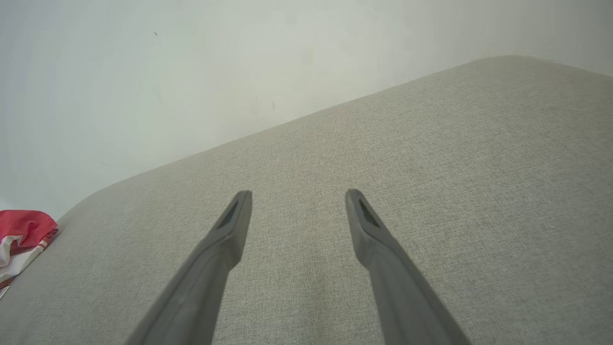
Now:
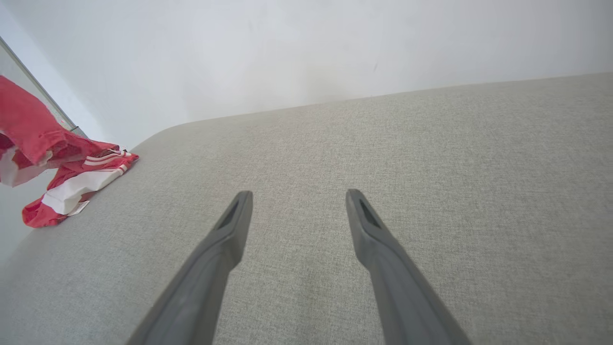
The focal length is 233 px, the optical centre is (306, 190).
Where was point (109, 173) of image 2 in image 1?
[28, 253]
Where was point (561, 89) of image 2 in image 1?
[390, 96]
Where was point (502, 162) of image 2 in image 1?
[340, 159]
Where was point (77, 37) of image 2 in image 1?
out of view
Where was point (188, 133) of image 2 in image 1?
[107, 196]
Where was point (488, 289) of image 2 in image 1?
[325, 246]
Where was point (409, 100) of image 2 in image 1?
[291, 127]
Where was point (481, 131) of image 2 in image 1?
[332, 140]
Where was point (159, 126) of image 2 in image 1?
[81, 196]
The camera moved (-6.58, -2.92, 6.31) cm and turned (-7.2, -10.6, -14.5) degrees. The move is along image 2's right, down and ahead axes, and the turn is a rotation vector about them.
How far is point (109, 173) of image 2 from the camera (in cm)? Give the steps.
Same point in image 1: (28, 253)
Lens distortion: too large to triangulate
Depth by eye ≈ 40.3 cm
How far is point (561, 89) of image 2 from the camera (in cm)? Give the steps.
Same point in image 1: (390, 96)
Lens distortion: too large to triangulate
Depth by eye ≈ 26.1 cm
